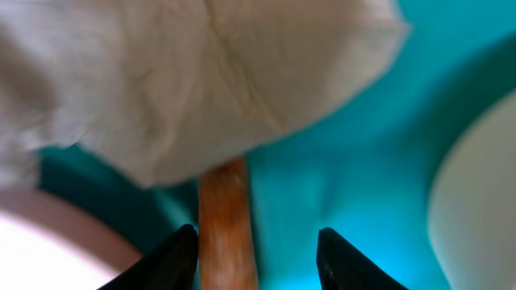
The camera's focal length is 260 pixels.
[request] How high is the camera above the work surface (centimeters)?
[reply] 8.1 cm
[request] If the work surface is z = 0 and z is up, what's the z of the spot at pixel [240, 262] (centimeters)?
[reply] 1.5 cm
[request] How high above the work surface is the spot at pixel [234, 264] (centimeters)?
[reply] 1.6 cm
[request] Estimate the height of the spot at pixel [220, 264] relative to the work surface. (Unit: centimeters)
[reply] 1.7 cm
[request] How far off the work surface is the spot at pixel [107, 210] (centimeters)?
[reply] 0.0 cm
